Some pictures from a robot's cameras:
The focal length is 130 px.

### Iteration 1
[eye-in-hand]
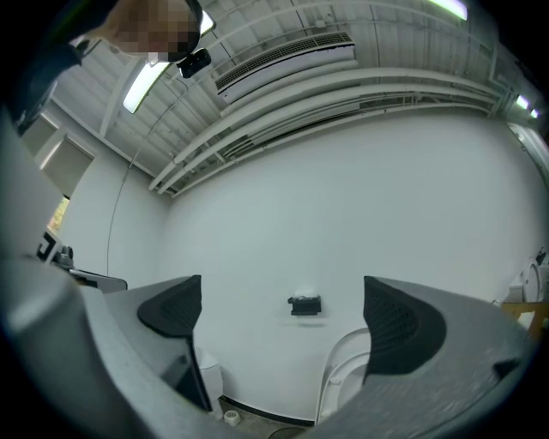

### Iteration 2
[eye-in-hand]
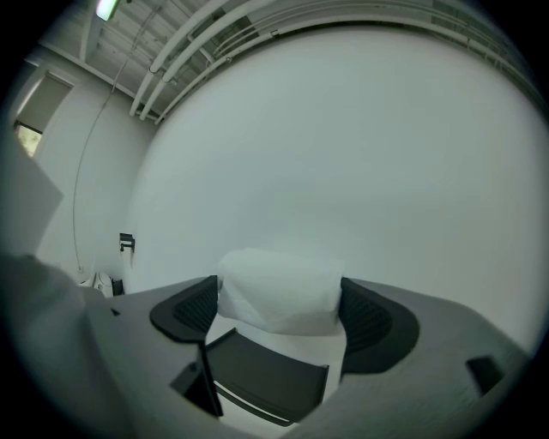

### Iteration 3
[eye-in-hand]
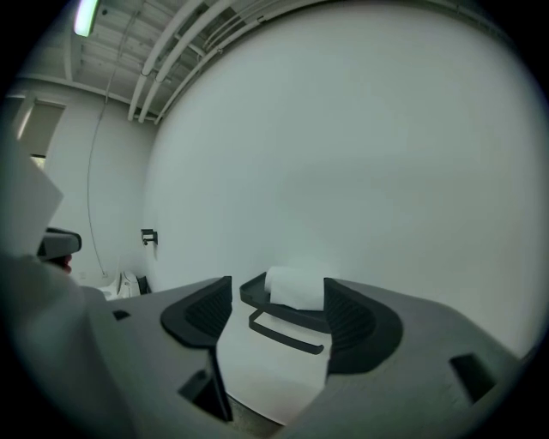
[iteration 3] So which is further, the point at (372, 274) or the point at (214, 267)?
The point at (214, 267)
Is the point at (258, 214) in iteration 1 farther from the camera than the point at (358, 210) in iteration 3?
Yes
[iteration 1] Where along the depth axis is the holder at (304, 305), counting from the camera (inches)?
About 23.9 inches
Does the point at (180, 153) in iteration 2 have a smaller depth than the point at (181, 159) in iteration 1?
Yes
